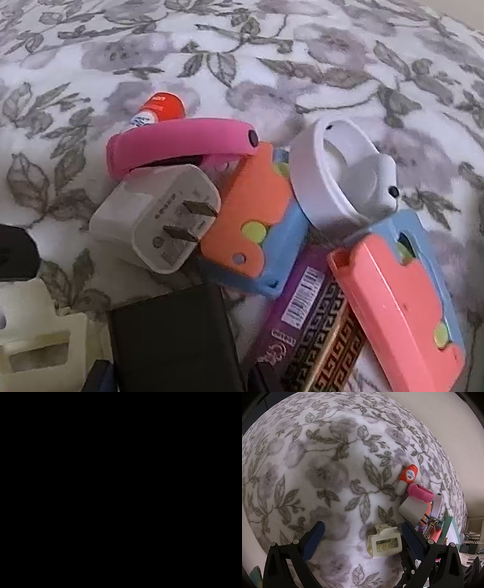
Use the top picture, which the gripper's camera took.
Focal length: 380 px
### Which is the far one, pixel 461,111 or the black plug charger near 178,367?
pixel 461,111

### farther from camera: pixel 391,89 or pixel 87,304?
pixel 391,89

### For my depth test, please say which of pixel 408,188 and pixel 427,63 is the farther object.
pixel 427,63

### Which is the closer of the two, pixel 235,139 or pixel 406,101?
pixel 235,139

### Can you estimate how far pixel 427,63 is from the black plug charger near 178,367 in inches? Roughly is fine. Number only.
12

